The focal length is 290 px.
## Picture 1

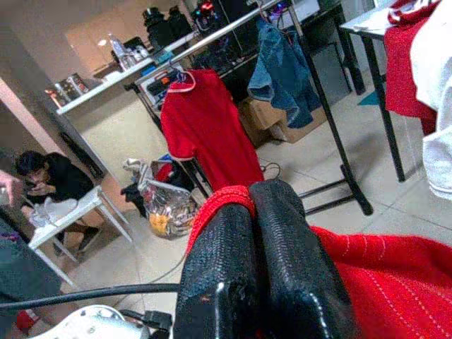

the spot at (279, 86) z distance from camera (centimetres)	95.6
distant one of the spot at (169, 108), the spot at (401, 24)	spot at (169, 108)
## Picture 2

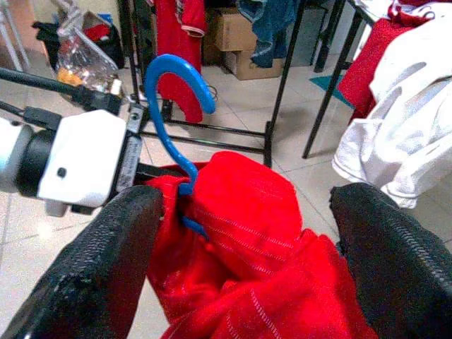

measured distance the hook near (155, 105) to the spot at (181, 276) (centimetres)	10.6
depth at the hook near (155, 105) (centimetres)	15.3
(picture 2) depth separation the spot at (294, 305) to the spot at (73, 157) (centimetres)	3.0
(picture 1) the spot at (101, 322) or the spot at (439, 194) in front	spot at (101, 322)
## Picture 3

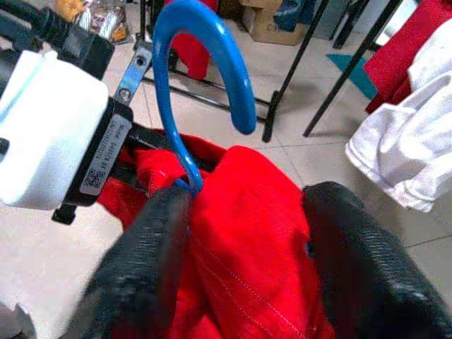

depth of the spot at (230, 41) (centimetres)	6.5
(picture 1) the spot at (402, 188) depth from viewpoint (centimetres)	110.8
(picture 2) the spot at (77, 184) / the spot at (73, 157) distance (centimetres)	1.3
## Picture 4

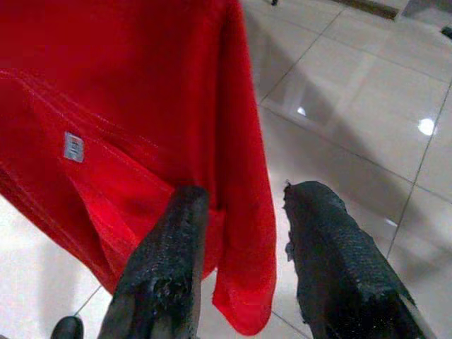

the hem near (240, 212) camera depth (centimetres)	11.2
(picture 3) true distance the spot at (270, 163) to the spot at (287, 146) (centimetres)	108.8
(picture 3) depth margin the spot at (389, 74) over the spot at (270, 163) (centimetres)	40.7
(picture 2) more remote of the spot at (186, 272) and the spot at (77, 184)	spot at (186, 272)
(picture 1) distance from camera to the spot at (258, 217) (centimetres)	7.7
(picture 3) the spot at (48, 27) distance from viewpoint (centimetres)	10.3
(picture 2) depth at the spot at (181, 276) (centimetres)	17.8
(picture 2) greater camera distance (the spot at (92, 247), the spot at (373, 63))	spot at (373, 63)
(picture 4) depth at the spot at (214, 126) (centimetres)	9.0
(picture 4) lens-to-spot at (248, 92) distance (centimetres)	8.1
